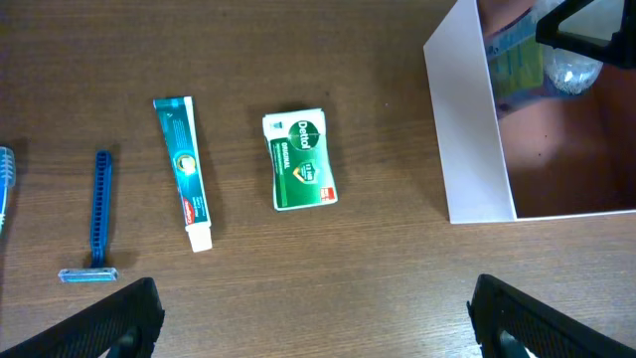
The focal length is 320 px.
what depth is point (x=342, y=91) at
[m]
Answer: Around 0.328 m.
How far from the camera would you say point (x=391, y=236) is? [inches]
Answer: Approximately 12.1 in.
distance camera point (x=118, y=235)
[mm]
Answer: 286 mm, roughly.
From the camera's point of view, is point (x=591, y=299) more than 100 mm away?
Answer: Yes.
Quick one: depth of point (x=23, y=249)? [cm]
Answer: Approximately 27.7 cm.
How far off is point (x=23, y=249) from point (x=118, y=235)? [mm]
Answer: My estimate is 79 mm.
